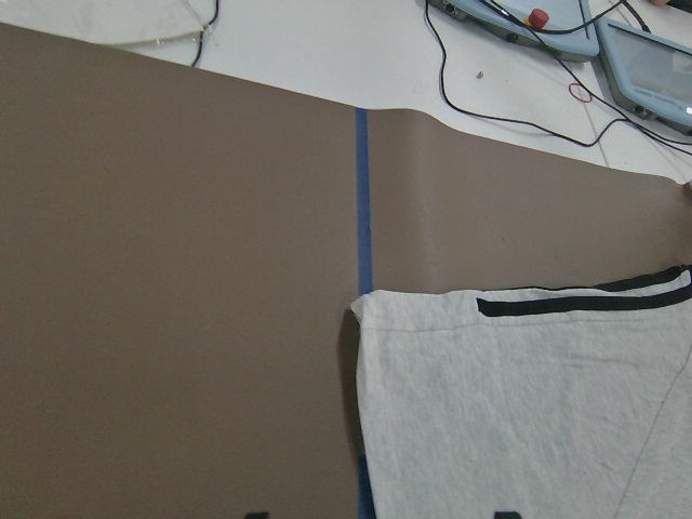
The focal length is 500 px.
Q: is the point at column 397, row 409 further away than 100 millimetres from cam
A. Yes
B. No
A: A.
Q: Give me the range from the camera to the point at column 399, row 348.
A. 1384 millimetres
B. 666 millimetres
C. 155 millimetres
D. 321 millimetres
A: D.
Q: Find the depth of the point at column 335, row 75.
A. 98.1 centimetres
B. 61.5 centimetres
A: B.
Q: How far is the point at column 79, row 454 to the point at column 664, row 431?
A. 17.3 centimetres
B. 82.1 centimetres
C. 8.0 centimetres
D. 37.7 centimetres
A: D.
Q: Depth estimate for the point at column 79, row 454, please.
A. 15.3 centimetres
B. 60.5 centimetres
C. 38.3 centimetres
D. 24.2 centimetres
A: D.
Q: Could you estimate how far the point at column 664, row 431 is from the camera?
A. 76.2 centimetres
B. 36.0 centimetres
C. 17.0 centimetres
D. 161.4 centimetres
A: B.
